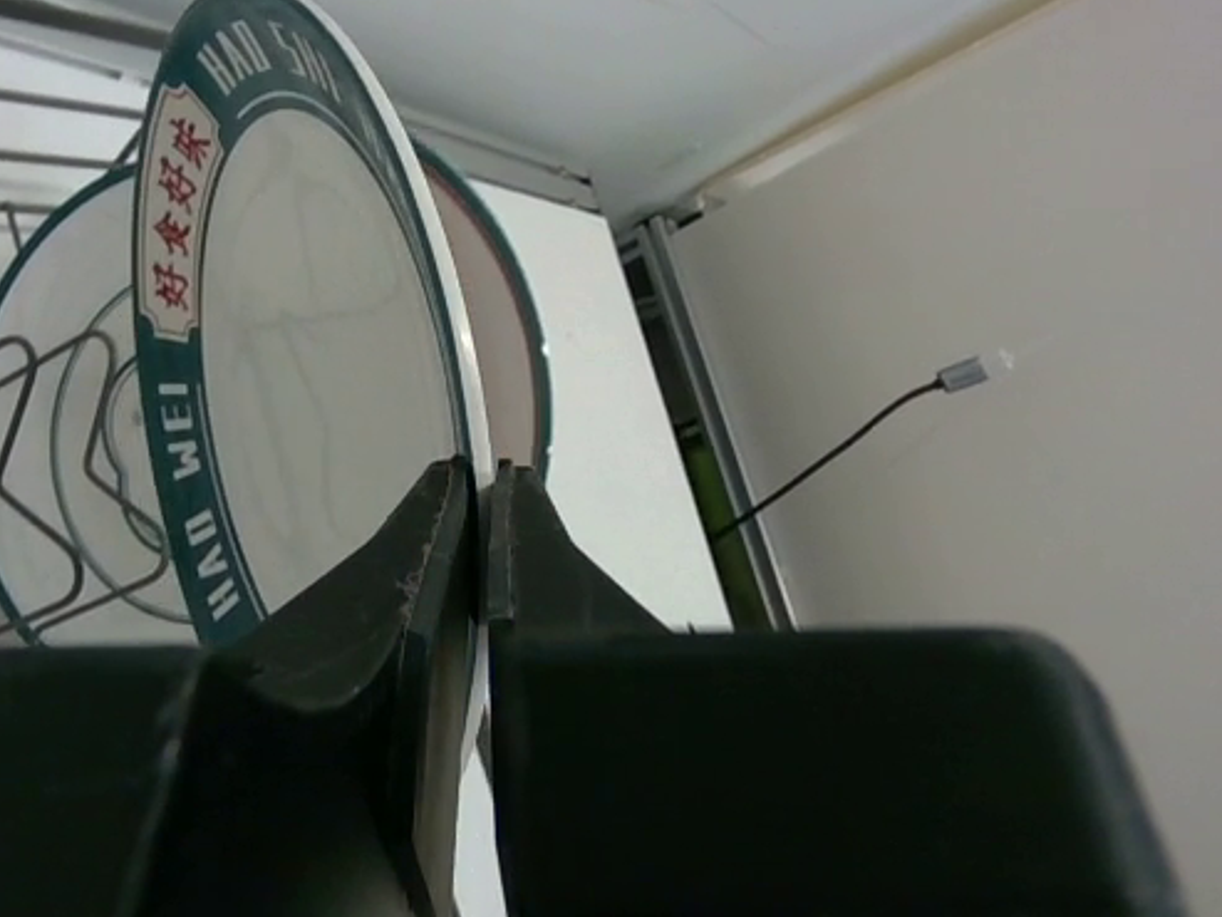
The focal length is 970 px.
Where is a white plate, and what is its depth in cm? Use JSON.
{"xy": [320, 370], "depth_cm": 19.1}
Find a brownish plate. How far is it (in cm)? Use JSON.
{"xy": [516, 355], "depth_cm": 28.0}
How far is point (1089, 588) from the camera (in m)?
0.743
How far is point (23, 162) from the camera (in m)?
0.402
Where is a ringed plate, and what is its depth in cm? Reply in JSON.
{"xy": [33, 454], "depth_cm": 32.4}
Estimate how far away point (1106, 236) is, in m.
0.744
